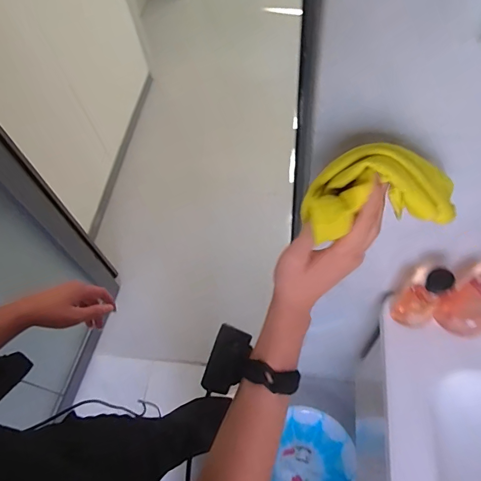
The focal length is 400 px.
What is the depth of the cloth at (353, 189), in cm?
38.0
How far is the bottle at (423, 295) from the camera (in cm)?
65.3
